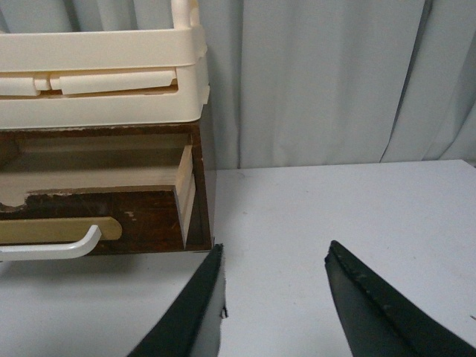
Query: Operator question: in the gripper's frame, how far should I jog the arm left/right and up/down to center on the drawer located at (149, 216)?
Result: left: 9.4 centimeters / down: 10.2 centimeters
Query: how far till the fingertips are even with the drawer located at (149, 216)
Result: 15.6 centimeters
